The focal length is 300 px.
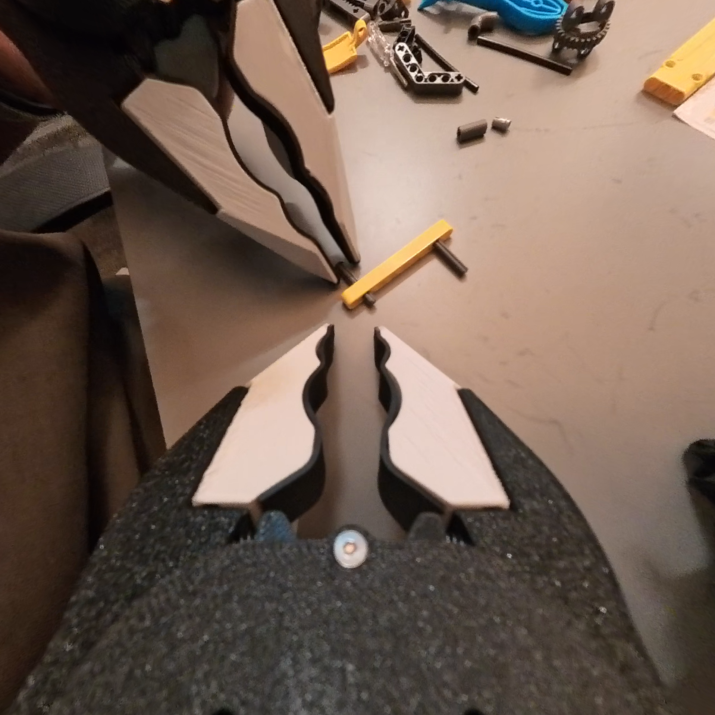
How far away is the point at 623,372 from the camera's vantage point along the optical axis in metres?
0.140

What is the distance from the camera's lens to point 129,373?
0.555 feet

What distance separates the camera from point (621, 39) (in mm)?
189

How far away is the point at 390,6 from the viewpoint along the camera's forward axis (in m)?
0.205

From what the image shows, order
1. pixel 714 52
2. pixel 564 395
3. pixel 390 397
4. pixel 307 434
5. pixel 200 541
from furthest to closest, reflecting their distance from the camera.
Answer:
pixel 714 52 > pixel 564 395 > pixel 390 397 > pixel 307 434 > pixel 200 541

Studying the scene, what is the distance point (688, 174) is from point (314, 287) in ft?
0.691

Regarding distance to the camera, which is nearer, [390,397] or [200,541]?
[200,541]

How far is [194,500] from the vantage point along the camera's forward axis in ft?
0.208

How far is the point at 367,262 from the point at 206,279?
0.319 ft

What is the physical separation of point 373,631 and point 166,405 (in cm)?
15.9

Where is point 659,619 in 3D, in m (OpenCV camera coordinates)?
(0.117, 0.101, 0.116)

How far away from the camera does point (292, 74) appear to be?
11.6cm

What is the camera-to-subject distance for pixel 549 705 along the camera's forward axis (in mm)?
37

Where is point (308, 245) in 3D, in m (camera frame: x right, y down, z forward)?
(-0.023, -0.054, 0.143)

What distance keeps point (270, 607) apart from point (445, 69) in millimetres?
285

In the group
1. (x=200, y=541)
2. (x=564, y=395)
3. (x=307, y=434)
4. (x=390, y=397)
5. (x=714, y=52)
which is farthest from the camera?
(x=714, y=52)

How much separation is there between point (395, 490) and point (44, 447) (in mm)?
133

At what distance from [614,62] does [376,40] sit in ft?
0.496

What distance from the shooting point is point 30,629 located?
0.316 feet

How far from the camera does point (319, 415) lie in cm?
15.2

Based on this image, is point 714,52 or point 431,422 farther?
point 714,52

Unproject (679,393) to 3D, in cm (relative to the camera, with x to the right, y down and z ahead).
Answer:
(14.5, 1.6, 13.5)

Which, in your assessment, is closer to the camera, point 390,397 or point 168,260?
point 390,397
